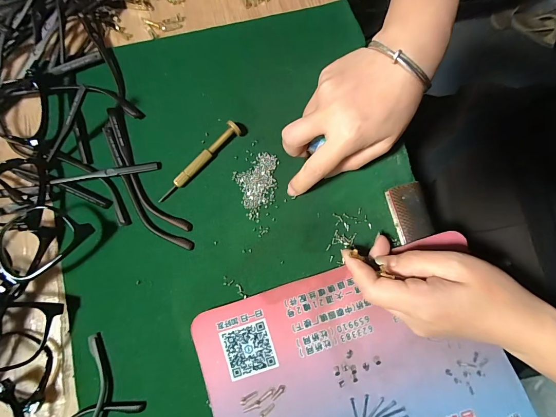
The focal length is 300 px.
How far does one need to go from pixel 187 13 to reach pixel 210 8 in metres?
0.02

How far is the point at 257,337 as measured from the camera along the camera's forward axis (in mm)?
242

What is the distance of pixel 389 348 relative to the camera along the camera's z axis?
243 millimetres

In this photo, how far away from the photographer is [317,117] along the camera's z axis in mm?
221

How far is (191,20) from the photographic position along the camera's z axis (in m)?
0.30

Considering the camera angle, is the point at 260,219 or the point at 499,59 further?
the point at 499,59

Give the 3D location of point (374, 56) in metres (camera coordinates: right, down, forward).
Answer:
(0.070, -0.109, 0.216)

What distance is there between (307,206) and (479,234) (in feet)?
0.63

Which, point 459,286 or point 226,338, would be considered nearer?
point 459,286

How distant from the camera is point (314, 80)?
11.36 inches

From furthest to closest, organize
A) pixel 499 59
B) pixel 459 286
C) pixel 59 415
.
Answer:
pixel 499 59, pixel 59 415, pixel 459 286

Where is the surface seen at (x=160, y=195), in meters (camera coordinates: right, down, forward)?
(-0.104, -0.011, 0.264)

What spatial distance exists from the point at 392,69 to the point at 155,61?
0.718 ft

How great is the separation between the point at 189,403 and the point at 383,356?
0.16 m

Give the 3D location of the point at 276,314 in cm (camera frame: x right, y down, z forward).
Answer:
(-0.1, 8.6, 24.5)

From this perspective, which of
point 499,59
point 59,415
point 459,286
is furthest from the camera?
point 499,59

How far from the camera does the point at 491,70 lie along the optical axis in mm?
1313

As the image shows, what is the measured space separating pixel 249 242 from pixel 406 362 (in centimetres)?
16.0

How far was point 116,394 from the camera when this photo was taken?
0.772 ft

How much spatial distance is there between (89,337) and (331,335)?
0.20 metres

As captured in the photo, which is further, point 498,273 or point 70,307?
point 70,307

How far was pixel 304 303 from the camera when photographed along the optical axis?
249mm

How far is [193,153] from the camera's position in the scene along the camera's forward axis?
0.27 m
